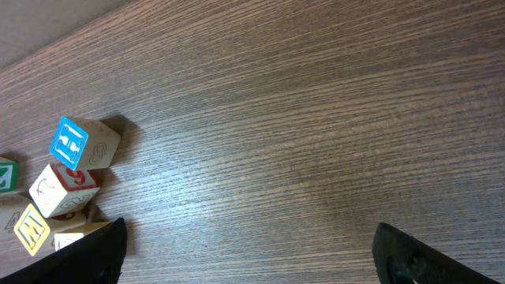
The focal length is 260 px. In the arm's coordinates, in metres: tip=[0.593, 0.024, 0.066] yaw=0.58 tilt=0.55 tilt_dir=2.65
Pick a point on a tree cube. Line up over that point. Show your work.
Tree cube: pixel (84, 143)
Going straight down, the gripper lands at: (281, 200)
Gap right in the picture ≈ -0.134 m
Gap up in the picture ≈ 0.036 m
Picture right, in the arm's axes = (cos(yaw), sin(yaw)) = (cos(0.58), sin(0.58)) = (0.836, 0.548)
Picture up, in the arm's axes = (-sin(yaw), cos(yaw)) = (-0.548, 0.836)
Move = gap right · picture right + gap up · picture up = -0.134 · (0.836, 0.548) + 0.036 · (-0.548, 0.836) = (-0.132, -0.043) m
Target = tip + move = (0.593, 0.024) + (-0.132, -0.043) = (0.461, -0.019) m
Length of the move = √((-0.132)² + (-0.043)²) = 0.139 m
Lined up before moving (within 0.02 m)? 0.139 ≥ 0.02, so no
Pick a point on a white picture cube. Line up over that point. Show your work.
White picture cube: pixel (14, 202)
Going straight down, the gripper lands at: (281, 200)
Gap right in the picture ≈ -0.235 m
Gap up in the picture ≈ -0.015 m
Picture right, in the arm's axes = (cos(yaw), sin(yaw)) = (cos(0.58), sin(0.58)) = (0.836, 0.548)
Picture up, in the arm's axes = (-sin(yaw), cos(yaw)) = (-0.548, 0.836)
Move = gap right · picture right + gap up · picture up = -0.235 · (0.836, 0.548) + (-0.015) · (-0.548, 0.836) = (-0.188, -0.141) m
Target = tip + move = (0.593, 0.024) + (-0.188, -0.141) = (0.405, -0.117) m
Length of the move = √((-0.188)² + (-0.141)²) = 0.235 m
Lined up before moving (within 0.02 m)? 0.235 ≥ 0.02, so no
